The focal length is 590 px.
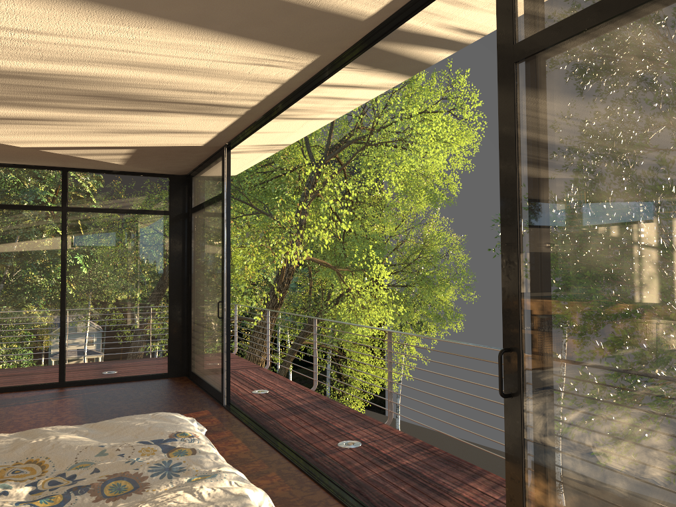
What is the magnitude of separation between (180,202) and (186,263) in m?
0.76

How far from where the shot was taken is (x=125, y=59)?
2921mm

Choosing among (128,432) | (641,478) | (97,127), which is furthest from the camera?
(97,127)

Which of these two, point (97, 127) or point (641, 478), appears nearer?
point (641, 478)

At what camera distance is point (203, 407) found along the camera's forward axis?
568 cm

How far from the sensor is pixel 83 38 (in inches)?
102

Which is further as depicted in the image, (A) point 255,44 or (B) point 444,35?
(B) point 444,35

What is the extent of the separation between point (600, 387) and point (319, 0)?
1872 millimetres

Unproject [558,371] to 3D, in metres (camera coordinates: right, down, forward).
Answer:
(0.69, 0.37, 1.80)

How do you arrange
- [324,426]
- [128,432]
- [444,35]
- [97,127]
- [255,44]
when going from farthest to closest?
[324,426]
[97,127]
[444,35]
[255,44]
[128,432]

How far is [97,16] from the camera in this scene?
7.82 feet

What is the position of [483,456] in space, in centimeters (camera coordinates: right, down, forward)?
(884, 1238, 3537)

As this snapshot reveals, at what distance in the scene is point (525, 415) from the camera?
6.35 feet

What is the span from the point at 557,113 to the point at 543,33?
0.28 meters

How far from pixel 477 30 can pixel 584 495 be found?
97.6 inches

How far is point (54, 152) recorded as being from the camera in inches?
197

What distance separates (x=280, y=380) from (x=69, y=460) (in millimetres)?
4751

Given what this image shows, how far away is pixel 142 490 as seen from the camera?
1.93 meters

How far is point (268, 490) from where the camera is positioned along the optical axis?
347 cm

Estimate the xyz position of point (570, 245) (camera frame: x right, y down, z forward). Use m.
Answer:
(0.71, -0.02, 1.76)

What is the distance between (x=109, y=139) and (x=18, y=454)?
9.84 feet

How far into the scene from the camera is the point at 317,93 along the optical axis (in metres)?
4.15

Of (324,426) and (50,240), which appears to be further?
(50,240)
